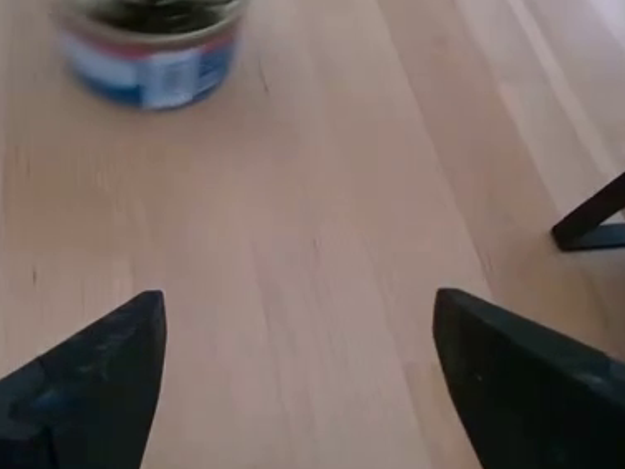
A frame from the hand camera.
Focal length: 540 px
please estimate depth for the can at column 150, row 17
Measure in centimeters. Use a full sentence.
Relative to the camera, the can at column 150, row 17 sits at a depth of 19.6 cm.
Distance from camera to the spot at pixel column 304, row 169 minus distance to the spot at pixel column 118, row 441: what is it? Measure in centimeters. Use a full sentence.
The distance from the camera to the spot at pixel column 304, row 169 exceeds that to the spot at pixel column 118, row 441 by 15.4 cm.
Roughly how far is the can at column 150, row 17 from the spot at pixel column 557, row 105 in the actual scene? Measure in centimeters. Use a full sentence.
A straight line from the can at column 150, row 17 to the spot at pixel column 557, row 105 would be 21.0 cm long.
